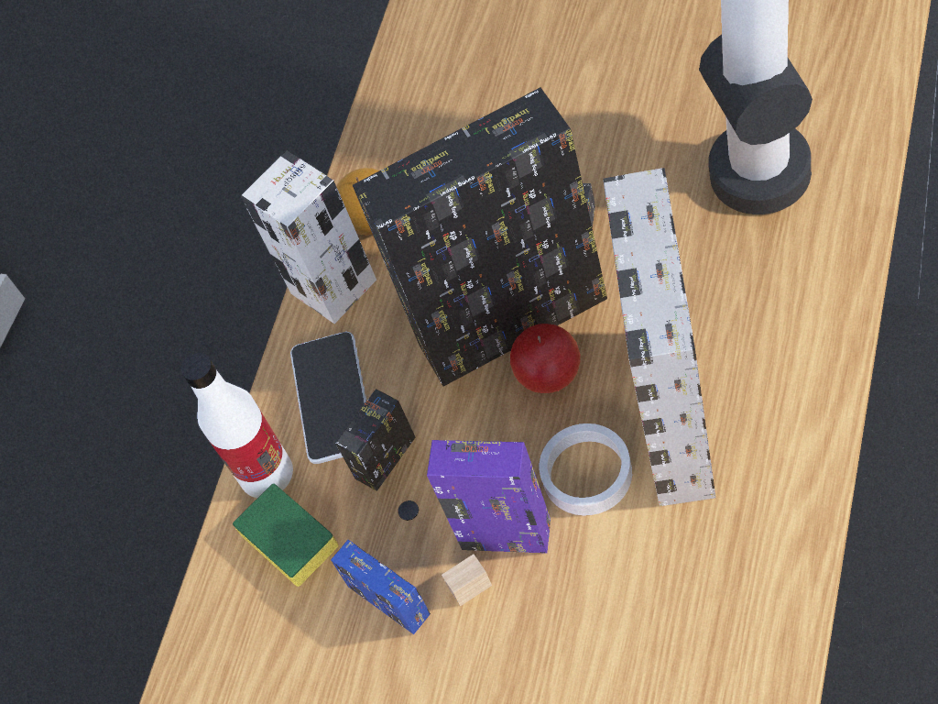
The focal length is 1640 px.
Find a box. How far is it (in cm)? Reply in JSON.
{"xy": [659, 335], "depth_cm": 141.6}
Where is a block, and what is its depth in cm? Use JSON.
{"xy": [466, 579], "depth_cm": 162.0}
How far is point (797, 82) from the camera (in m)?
1.658
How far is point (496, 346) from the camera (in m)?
1.766
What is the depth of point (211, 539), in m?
1.738
